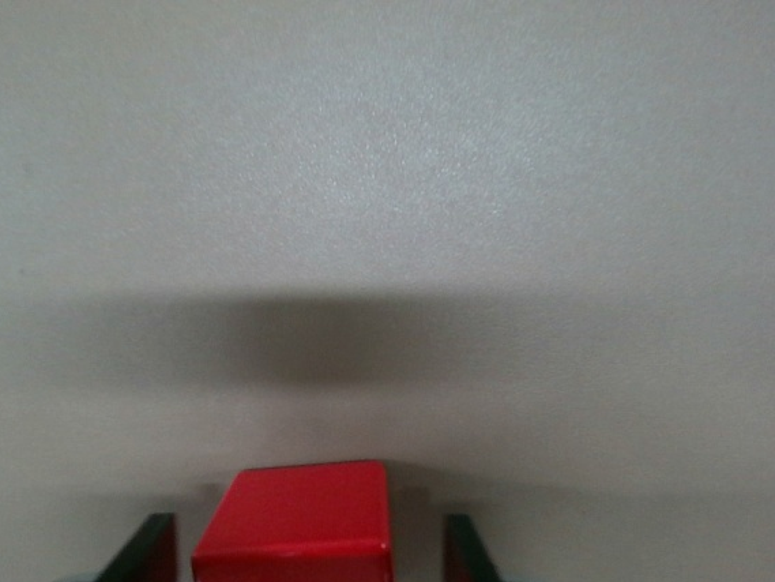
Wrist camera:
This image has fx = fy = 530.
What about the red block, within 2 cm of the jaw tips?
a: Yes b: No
b
